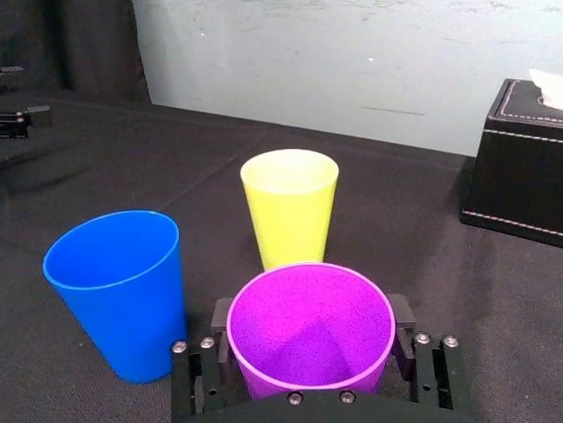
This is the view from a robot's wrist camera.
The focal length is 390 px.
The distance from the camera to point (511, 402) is 7.8 in.
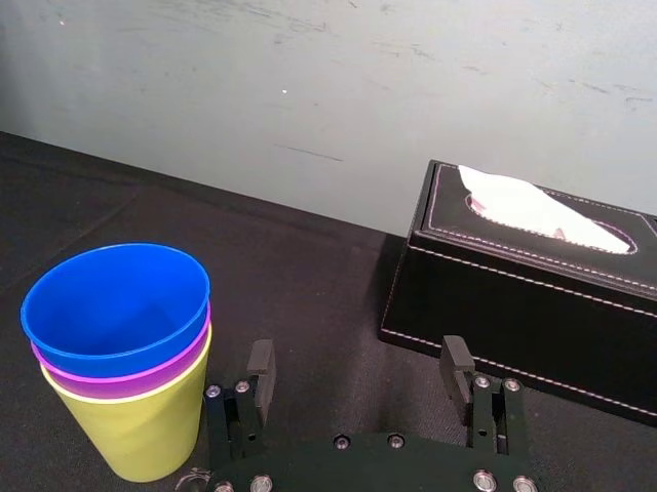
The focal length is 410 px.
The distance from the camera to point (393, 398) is 10.1 in.
